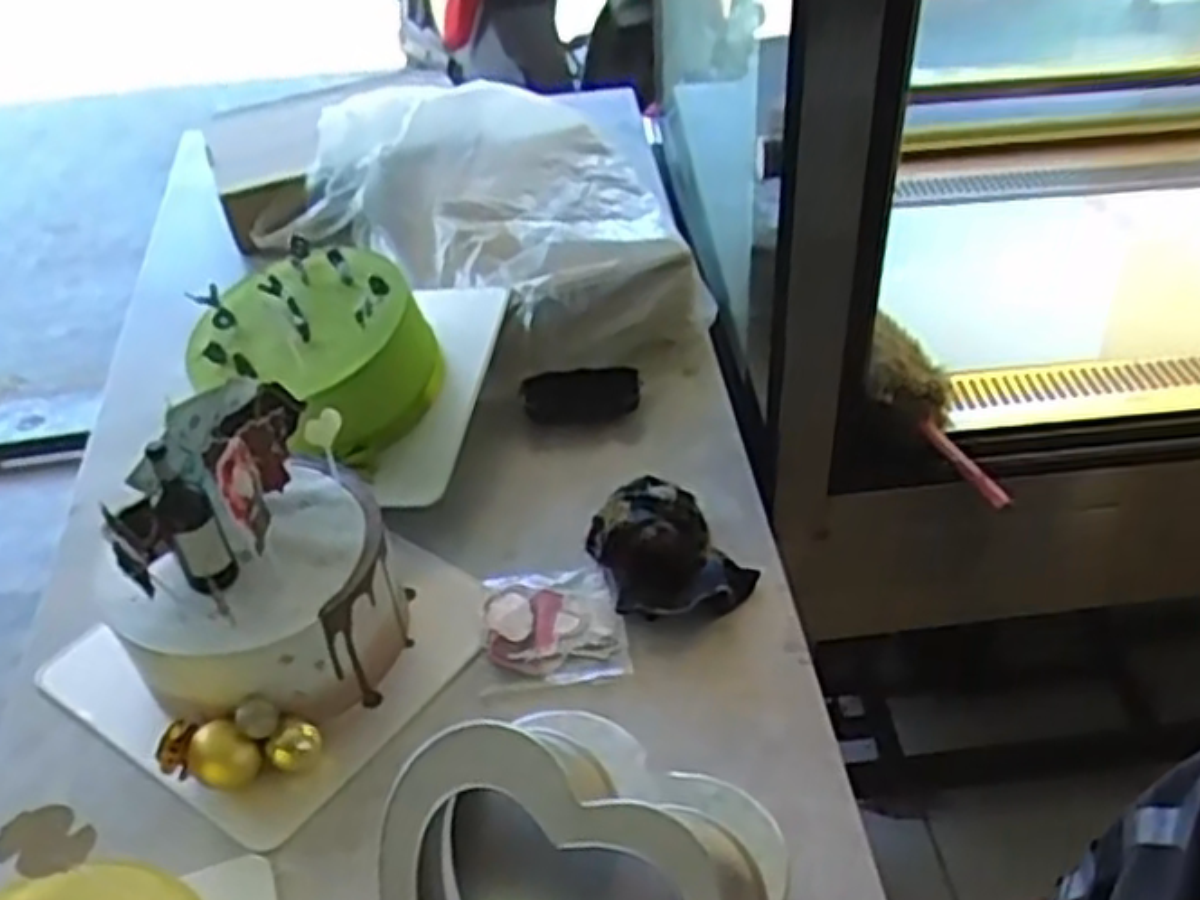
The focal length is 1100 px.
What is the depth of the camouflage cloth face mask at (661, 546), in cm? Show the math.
Endpoints: (616, 489), (725, 614)
Real size ≈ 13.1 cm
Size in pixels = √((725 − 616)² + (614 − 489)²) = 166 px
Depth = focal length × real size ÷ size in pixels = 1100 × 13.1 ÷ 166 = 86.8 cm
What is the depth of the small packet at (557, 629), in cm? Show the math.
Endpoints: (483, 633), (626, 634)
Real size ≈ 11.0 cm
Size in pixels = √((626 − 483)² + (634 − 633)²) = 143 px
Depth = focal length × real size ÷ size in pixels = 1100 × 11.0 ÷ 143 = 84.6 cm
